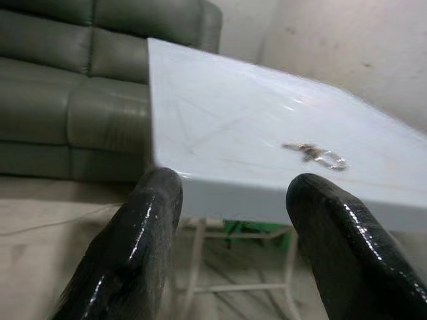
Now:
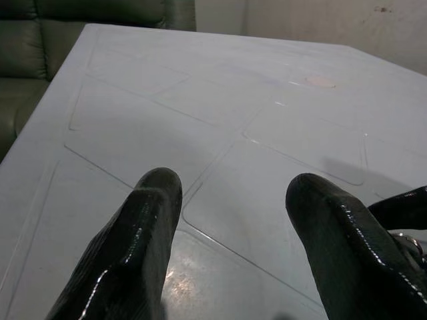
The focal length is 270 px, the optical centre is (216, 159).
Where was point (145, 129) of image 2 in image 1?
[217, 101]
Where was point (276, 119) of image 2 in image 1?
[285, 112]
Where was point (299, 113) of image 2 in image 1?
[299, 113]
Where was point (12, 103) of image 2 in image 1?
[65, 88]
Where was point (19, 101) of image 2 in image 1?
[71, 88]
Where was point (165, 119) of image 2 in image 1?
[225, 99]
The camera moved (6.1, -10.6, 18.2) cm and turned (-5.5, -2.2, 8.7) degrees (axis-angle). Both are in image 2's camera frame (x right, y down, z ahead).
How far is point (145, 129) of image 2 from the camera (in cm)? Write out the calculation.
In image 1: (217, 101)
Lens distortion: small
With the camera's turn undone = (217, 101) rotated by (5.5, 2.2, -8.7) degrees = (216, 73)
Parallax in x = 216 - 145 = 71 px
Pixels from centre = 216 - 216 = 0 px
Depth = (focal length * move right - pixels from centre * move ahead) / parallax = (270 * 6.1 - 0 * 18.2) / 71 = (1647 - 0) / 71 = 1647 / 71 = 23.2 cm
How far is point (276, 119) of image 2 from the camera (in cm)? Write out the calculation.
In image 1: (285, 112)
Lens distortion: small
With the camera's turn undone = (285, 112) rotated by (5.5, 2.2, -8.7) degrees = (288, 73)
Parallax in y = 73 - 119 = -46 px
Pixels from centre = 73 - 159 = -86 px
Depth = (focal length * move down - pixels from centre * move ahead) / parallax = (270 * (-10.6) - (-86) * 18.2) / (-46) = (-2862 - (-1565.2)) / (-46) = -1296.8 / (-46) = 28.2 cm
